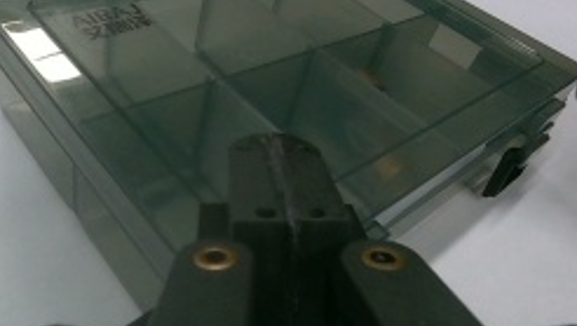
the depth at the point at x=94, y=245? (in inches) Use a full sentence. In this image, the depth of the point at x=94, y=245 is roughly 5.9 inches.
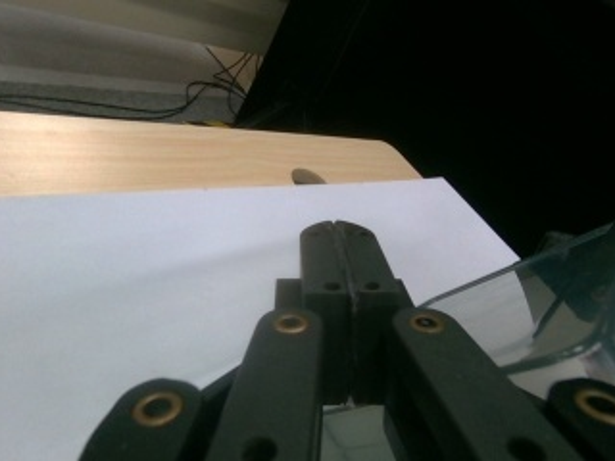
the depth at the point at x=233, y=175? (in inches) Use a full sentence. In this image, the depth of the point at x=233, y=175 is roughly 14.9 inches.
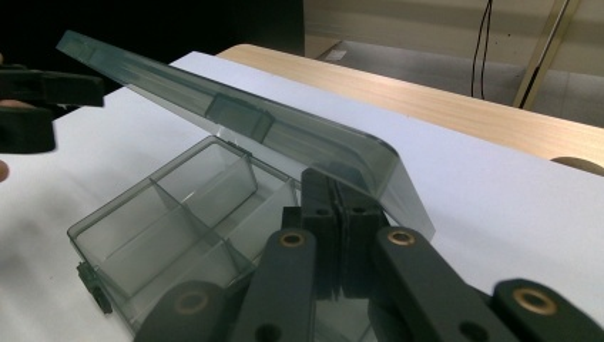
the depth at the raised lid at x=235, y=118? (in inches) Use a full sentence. In this image, the depth of the raised lid at x=235, y=118 is roughly 4.3 inches.
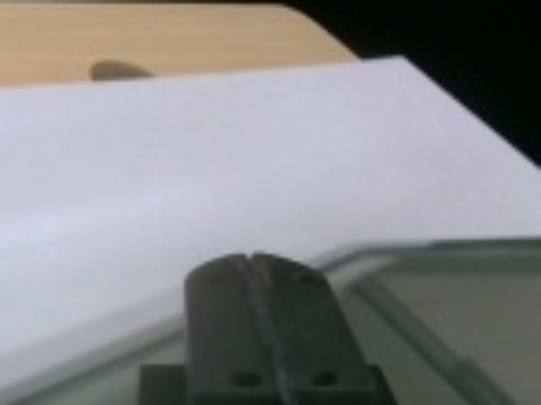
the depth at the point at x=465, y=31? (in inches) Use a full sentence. In this image, the depth of the point at x=465, y=31 is roughly 42.6 inches.
